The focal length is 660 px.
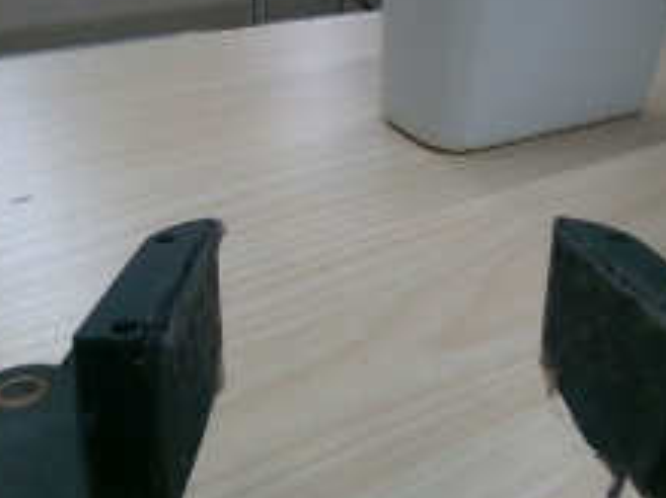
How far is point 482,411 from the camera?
0.18m

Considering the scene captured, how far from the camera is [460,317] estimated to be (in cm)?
20.8

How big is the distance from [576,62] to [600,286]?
0.817ft

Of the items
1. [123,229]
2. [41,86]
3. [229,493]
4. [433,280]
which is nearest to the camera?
[229,493]

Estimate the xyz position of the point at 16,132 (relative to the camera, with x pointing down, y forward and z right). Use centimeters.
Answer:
(-5.7, 31.5, -15.3)

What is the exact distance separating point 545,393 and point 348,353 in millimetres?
56

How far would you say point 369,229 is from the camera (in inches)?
9.85

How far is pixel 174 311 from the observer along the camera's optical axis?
0.08 metres

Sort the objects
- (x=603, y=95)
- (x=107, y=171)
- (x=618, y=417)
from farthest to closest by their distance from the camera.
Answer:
(x=603, y=95), (x=107, y=171), (x=618, y=417)

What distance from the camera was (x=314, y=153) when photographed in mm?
305

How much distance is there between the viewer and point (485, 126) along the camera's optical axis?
298 millimetres

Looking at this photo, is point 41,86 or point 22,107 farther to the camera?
point 41,86

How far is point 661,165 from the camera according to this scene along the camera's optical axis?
306 millimetres

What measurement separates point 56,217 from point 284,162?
99 millimetres

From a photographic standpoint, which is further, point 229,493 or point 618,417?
point 229,493

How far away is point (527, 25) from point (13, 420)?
264 millimetres

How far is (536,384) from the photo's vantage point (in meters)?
0.19

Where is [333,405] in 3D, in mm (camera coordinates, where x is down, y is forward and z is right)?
(41, 177, 0)

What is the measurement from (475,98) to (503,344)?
132 mm

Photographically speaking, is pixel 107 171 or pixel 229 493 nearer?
pixel 229 493

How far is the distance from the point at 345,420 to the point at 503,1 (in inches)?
7.23

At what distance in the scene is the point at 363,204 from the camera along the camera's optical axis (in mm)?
266

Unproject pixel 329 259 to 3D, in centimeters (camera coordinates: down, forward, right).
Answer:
(0.4, 23.3, -0.1)
